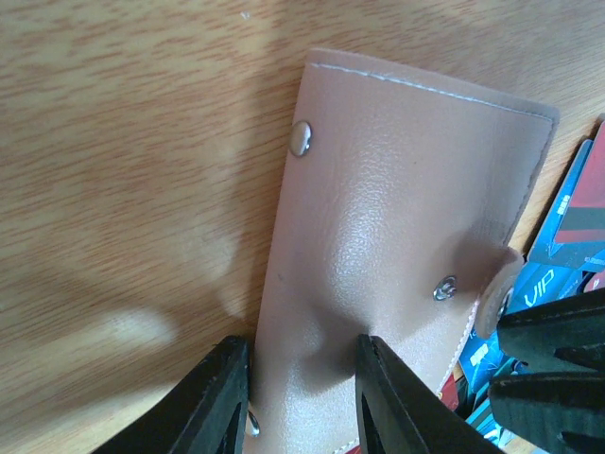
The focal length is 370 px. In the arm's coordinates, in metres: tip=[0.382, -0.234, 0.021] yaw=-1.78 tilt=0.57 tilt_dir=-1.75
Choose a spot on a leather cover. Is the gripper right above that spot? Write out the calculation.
Leather cover: pixel (406, 194)
Where the gripper would land: (302, 355)
Gap right in the picture ≈ 0.020 m
Gap up in the picture ≈ 0.044 m
Picture right, in the arm's axes = (cos(yaw), sin(yaw)) = (cos(-1.78), sin(-1.78)) = (-0.208, -0.978)
Picture up, in the arm's axes = (-sin(yaw), cos(yaw)) = (0.978, -0.208)
Move = gap right × picture right + gap up × picture up = 0.020 × (-0.208, -0.978) + 0.044 × (0.978, -0.208) = (0.039, -0.029) m
Target = tip + move = (0.382, -0.234) + (0.039, -0.029) = (0.421, -0.263) m
Length of the move = √(0.039² + (-0.029)²) = 0.049 m
Lined up (within 0.02 m)? 0.049 ≥ 0.02, so no
